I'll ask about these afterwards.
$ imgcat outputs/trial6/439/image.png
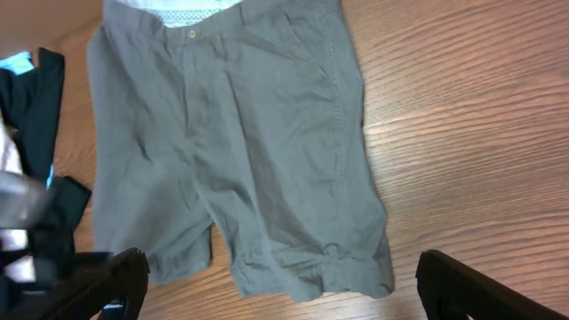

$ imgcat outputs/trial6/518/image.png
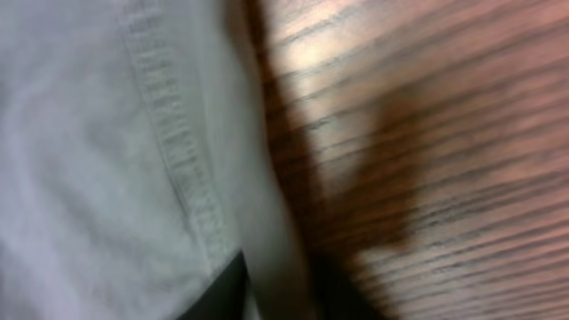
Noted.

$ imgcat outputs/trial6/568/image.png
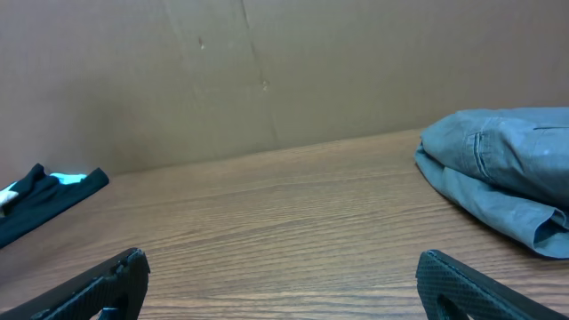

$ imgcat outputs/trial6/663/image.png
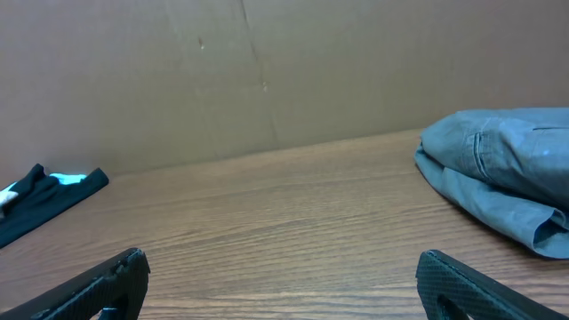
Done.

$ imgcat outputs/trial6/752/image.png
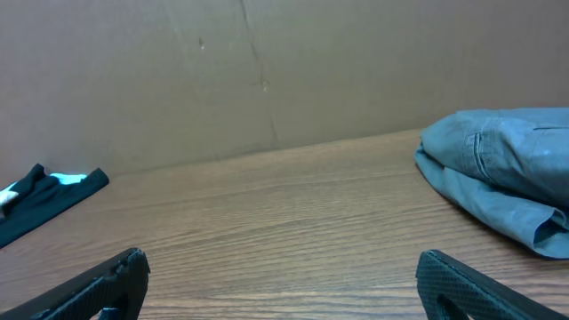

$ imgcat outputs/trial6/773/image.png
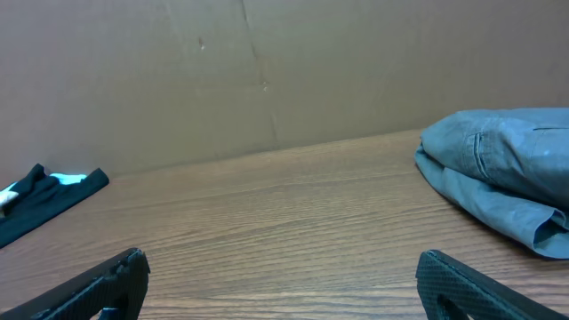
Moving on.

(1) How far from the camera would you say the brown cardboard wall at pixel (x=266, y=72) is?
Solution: 0.587 meters
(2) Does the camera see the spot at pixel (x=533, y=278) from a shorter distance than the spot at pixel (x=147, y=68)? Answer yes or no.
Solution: yes
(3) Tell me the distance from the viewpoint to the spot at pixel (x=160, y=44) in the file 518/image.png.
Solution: 0.098 meters
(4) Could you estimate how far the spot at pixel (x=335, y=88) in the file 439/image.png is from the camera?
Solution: 0.435 meters
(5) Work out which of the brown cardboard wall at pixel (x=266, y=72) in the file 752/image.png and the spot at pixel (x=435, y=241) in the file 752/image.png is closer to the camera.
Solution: the spot at pixel (x=435, y=241) in the file 752/image.png
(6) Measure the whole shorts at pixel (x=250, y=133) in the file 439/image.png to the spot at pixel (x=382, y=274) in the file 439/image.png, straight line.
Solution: 0.286 meters
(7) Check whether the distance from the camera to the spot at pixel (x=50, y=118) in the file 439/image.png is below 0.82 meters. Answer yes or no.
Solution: yes
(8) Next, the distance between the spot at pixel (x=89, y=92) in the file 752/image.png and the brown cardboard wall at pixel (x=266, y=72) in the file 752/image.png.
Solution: 0.396 meters
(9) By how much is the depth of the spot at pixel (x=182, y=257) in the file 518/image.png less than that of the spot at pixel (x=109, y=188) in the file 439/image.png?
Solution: 0.445 meters
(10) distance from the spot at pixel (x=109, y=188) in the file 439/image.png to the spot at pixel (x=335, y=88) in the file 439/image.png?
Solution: 0.467 meters
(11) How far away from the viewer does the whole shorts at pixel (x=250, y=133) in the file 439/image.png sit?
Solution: 0.478 meters
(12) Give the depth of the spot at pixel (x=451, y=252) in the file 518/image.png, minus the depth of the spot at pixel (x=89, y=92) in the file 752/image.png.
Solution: -0.534 meters
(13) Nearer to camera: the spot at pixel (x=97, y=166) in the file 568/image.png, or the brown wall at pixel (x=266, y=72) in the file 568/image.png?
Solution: the brown wall at pixel (x=266, y=72) in the file 568/image.png
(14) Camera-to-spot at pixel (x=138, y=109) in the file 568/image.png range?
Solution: 0.641 meters
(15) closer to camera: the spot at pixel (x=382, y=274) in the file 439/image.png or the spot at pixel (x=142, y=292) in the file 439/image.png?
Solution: the spot at pixel (x=142, y=292) in the file 439/image.png
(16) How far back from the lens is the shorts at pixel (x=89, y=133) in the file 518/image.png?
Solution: 0.112 meters
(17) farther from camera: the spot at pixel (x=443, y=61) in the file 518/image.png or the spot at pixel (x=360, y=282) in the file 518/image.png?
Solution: the spot at pixel (x=360, y=282) in the file 518/image.png
